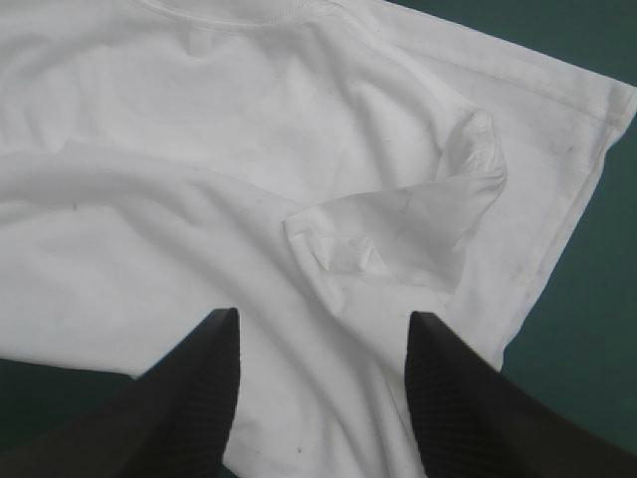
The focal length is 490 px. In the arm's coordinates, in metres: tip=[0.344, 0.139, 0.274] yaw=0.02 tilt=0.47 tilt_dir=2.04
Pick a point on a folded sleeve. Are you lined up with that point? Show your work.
Folded sleeve: pixel (418, 229)
Spot straight below the gripper: (382, 286)
Error right in the image ~ 0.022 m
Error up in the image ~ 0.035 m
Image right, in the arm's axes = (cos(yaw), sin(yaw)) = (cos(0.02), sin(0.02)) = (1.000, 0.020)
Image up, in the arm's axes = (-sin(yaw), cos(yaw)) = (-0.020, 1.000)
Move = error right * image right + error up * image up = 0.022 * (1.000, 0.020) + 0.035 * (-0.020, 1.000) = (0.021, 0.035) m
New position = tip + move = (0.344, 0.139) + (0.021, 0.035) = (0.365, 0.174) m
Distance to move = sqrt(0.021**2 + 0.035**2) = 0.041 m
Lined up (within 0.02 m)? 0.041 >= 0.02, so no
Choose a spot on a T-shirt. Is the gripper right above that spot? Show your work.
T-shirt: pixel (250, 149)
Spot straight below the gripper: (382, 286)
Error right in the image ~ -0.086 m
Error up in the image ~ 0.085 m
Image right, in the arm's axes = (cos(yaw), sin(yaw)) = (cos(0.02), sin(0.02)) = (1.000, 0.020)
Image up, in the arm's axes = (-sin(yaw), cos(yaw)) = (-0.020, 1.000)
Move = error right * image right + error up * image up = -0.086 * (1.000, 0.020) + 0.085 * (-0.020, 1.000) = (-0.088, 0.083) m
New position = tip + move = (0.344, 0.139) + (-0.088, 0.083) = (0.256, 0.222) m
Distance to move = sqrt((-0.088)**2 + 0.083**2) = 0.121 m
Lined up (within 0.02 m)? 0.121 >= 0.02, so no
